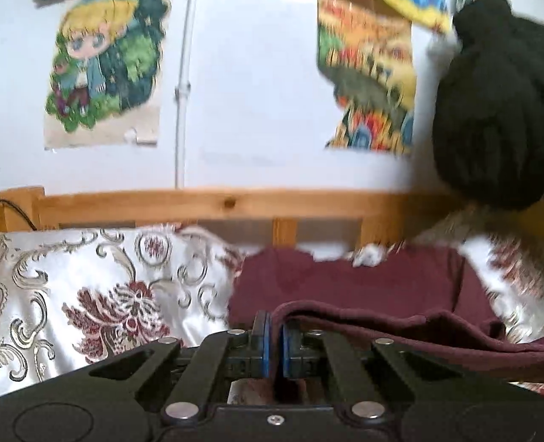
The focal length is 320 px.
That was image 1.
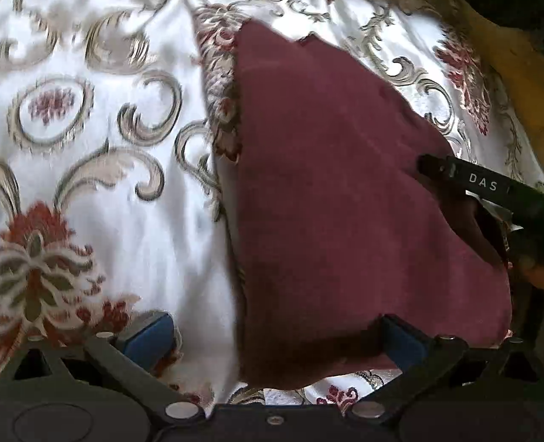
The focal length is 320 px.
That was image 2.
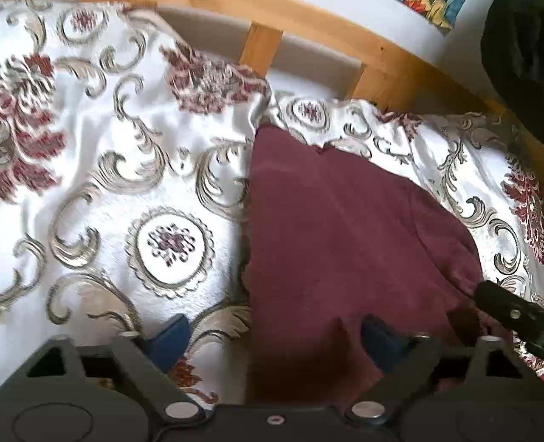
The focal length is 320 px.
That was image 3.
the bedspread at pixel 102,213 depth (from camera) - 21.5 cm
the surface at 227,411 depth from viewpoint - 5.8 cm
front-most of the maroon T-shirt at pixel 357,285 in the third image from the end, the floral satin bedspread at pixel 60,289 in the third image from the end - the floral satin bedspread
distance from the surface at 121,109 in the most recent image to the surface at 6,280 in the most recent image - 22.3 cm
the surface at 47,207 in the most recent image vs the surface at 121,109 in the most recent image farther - the surface at 121,109 in the most recent image
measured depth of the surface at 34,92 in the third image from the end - 49.5 cm
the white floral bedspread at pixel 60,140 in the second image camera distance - 16.4 cm
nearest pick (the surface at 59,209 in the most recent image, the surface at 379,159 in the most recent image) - the surface at 59,209 in the most recent image
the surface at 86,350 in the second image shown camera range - 7.9 cm
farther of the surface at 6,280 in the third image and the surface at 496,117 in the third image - the surface at 496,117 in the third image
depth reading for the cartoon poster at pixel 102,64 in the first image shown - 52.6 cm
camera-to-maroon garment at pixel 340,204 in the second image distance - 17.2 cm
